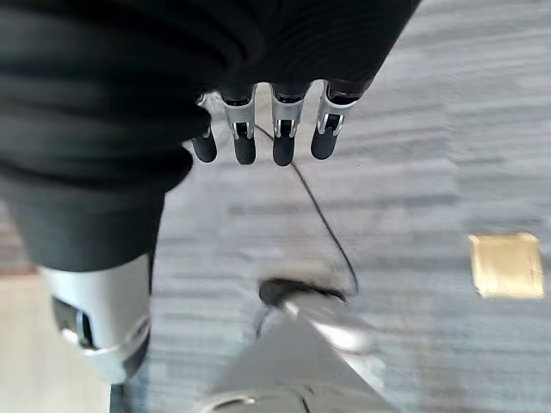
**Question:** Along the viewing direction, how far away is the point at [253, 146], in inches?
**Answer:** 7.3 inches

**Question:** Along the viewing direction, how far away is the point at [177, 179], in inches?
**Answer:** 2.5 inches

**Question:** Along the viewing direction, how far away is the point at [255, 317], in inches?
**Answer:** 23.9 inches

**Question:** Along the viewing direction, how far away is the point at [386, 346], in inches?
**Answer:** 21.6 inches

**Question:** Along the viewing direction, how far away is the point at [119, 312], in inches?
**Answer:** 2.7 inches

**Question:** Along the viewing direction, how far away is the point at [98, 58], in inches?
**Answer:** 1.5 inches

